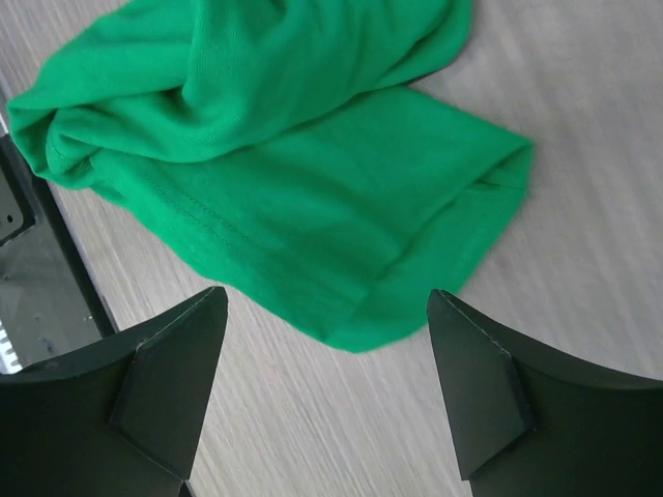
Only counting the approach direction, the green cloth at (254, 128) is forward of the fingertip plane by 2 in.
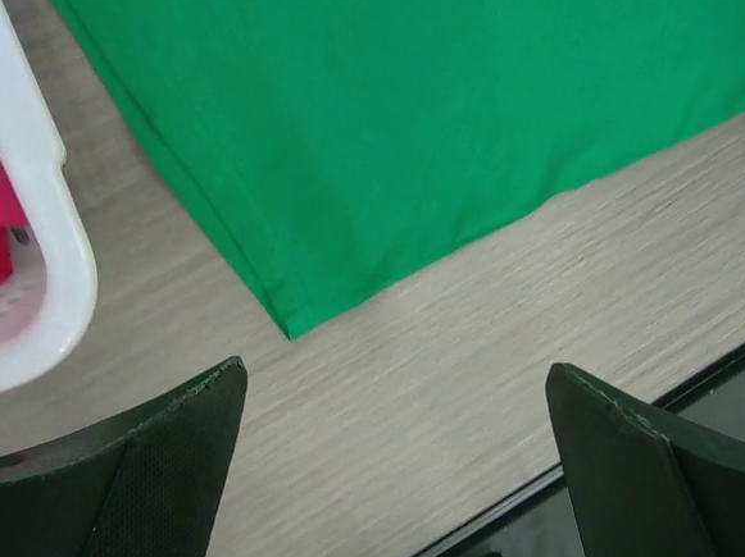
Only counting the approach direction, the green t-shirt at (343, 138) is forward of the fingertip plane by 6 in.
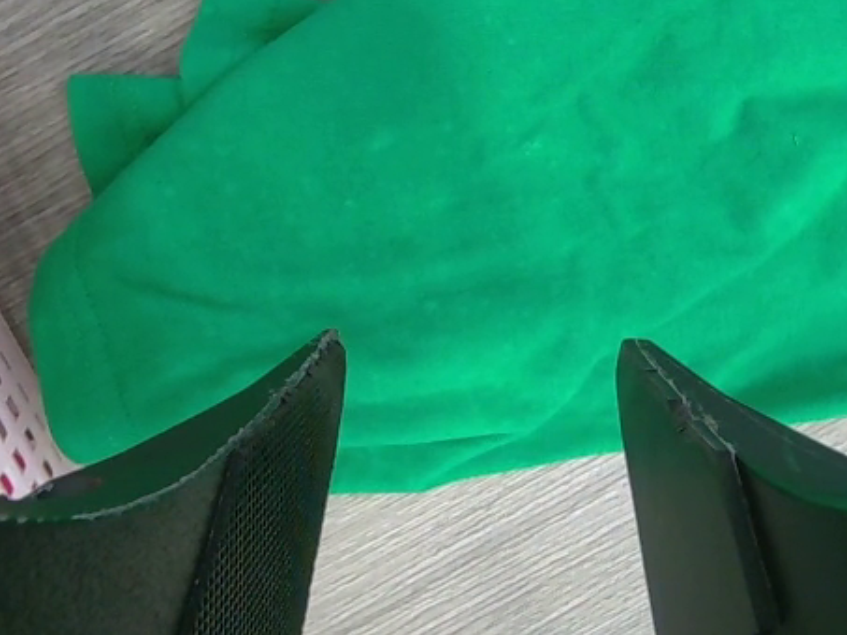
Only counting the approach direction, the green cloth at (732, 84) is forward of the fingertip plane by 4 in.
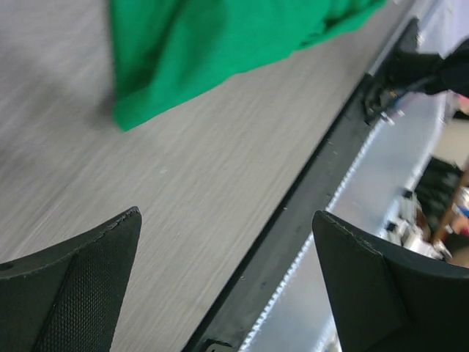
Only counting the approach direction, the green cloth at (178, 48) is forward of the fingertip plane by 4 in.
